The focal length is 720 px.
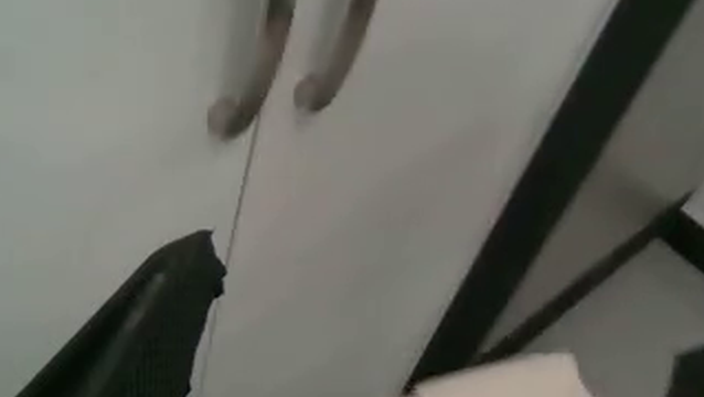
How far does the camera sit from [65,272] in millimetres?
282

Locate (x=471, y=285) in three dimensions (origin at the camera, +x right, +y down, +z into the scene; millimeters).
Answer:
(105, 78, 622)

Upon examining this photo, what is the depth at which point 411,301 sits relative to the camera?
57.4 cm

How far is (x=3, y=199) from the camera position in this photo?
24.8 centimetres

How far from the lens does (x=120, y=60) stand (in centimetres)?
25.7

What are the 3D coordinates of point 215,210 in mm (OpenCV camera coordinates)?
(-61, 7, 335)

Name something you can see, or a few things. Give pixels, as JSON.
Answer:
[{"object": "handles", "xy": [276, 9]}]

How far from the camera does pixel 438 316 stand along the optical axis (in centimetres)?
63.8

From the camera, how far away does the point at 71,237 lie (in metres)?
0.277

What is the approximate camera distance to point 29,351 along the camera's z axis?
0.287m

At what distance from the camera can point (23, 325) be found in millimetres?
279
